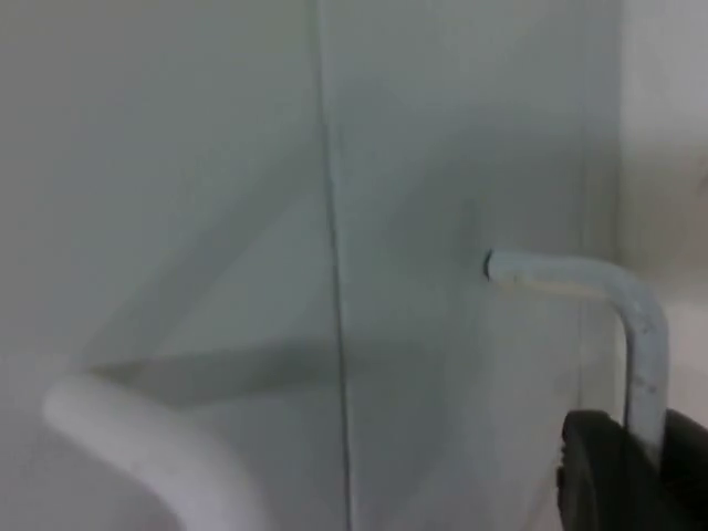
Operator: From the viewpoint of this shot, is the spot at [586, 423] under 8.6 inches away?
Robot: Yep.
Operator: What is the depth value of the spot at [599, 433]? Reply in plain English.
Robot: Roughly 4.2 inches from the viewpoint.
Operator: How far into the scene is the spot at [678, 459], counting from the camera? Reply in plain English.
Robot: The depth is 4.3 inches.
